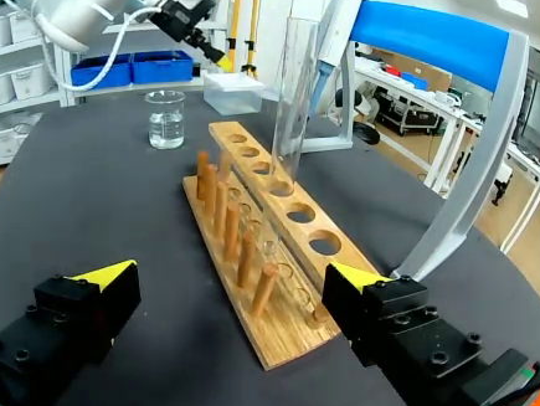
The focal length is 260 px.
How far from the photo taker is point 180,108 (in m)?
0.371

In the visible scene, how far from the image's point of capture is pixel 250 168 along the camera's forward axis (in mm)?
219

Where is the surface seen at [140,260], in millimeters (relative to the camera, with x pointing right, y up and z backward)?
(-120, -57, -224)

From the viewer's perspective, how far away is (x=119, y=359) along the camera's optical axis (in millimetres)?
146

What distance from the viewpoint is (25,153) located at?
31.4 cm

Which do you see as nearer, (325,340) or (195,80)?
(325,340)

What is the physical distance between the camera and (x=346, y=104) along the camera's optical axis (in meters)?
0.433

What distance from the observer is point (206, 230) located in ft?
0.831

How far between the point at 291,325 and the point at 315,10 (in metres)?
2.960

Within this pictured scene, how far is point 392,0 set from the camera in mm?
2502

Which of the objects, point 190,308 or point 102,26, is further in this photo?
point 102,26

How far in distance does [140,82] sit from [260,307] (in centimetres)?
171.5

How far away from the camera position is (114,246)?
0.746ft

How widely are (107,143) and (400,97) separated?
128.96 inches

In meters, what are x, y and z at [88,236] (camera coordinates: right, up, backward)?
(-0.188, -0.041, -0.227)

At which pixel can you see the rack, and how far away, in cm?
[266, 243], 24.9 cm

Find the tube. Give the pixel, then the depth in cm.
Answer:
(293, 101), 15.1 cm

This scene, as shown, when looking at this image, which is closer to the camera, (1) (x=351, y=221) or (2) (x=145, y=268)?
(2) (x=145, y=268)

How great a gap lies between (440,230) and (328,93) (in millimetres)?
2953
